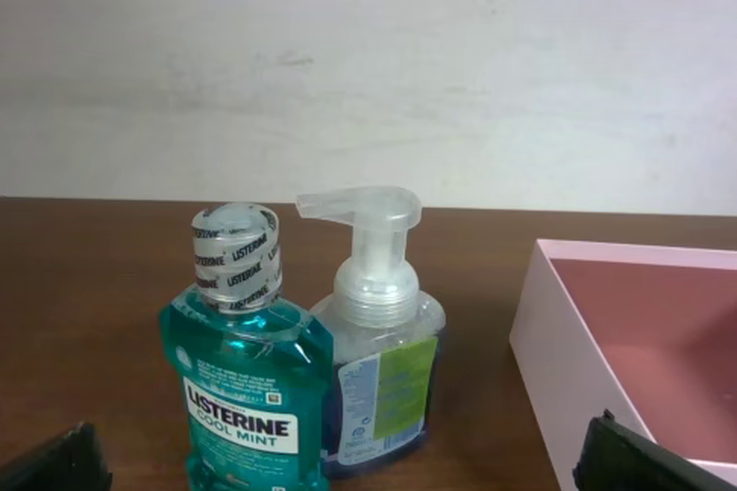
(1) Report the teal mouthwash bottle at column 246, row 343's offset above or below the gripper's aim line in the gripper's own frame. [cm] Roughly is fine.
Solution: 3 centimetres down.
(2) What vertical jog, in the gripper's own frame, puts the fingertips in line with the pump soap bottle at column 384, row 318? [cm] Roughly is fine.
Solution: 5 centimetres down.
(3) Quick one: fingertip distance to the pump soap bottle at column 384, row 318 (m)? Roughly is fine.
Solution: Around 0.14 metres.
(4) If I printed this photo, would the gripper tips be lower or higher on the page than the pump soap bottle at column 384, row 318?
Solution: Lower.
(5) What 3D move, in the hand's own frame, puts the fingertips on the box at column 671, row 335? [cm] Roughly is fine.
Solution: 26 centimetres right; 14 centimetres down; 25 centimetres forward.
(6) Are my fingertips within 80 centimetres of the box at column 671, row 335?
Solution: Yes.
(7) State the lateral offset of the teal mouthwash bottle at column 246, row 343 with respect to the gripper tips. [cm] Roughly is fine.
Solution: 4 centimetres left.
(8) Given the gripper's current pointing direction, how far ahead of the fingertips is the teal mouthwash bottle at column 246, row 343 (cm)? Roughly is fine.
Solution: Around 8 centimetres.
